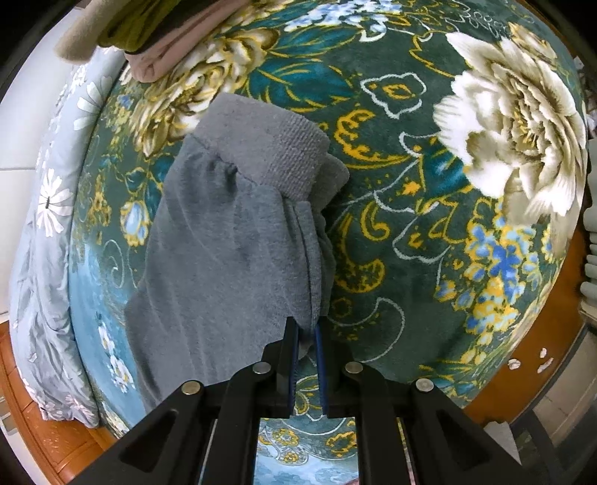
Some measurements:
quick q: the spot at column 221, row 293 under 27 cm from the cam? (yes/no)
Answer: yes
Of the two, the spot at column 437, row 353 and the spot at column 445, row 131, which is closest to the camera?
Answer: It looks like the spot at column 445, row 131 is nearer.
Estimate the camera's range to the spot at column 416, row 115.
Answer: About 13.9 cm.
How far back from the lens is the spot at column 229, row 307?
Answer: The spot at column 229, row 307 sits about 17.9 cm away.
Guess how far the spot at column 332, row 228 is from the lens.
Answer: Depth: 17.3 cm.
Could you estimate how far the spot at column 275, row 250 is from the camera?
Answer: The camera is 12.1 cm from the spot at column 275, row 250.
